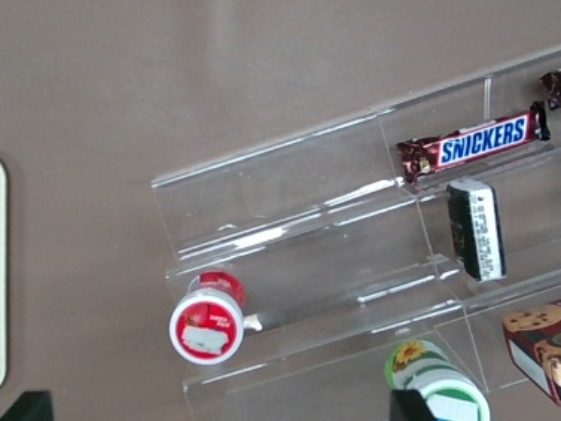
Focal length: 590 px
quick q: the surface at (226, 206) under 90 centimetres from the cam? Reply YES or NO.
YES
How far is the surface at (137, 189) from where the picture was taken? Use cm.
Maybe 58.4 centimetres.
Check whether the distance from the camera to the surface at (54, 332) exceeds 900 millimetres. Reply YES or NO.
NO
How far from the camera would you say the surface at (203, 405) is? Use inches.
About 20.4 inches.
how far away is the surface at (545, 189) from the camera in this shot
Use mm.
I'd say 585 millimetres.
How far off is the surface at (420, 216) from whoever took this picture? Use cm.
I'd say 58.2 centimetres.
